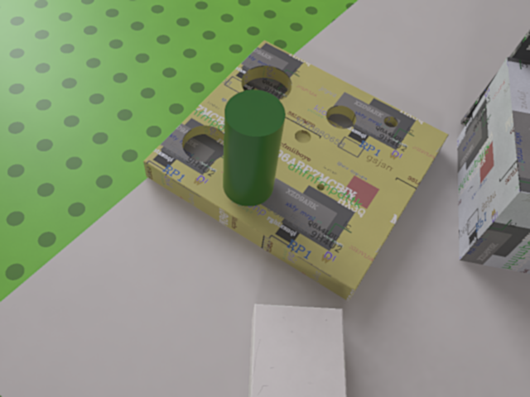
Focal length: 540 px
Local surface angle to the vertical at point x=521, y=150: 90°
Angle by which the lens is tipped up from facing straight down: 32°
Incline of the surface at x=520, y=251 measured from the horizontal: 90°
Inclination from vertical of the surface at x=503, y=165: 0°
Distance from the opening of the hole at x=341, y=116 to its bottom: 1 cm
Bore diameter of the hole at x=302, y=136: 1 cm
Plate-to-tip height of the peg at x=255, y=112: 7 cm
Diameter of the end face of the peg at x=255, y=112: 3 cm
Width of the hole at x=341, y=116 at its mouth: 2 cm
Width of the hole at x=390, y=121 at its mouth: 1 cm
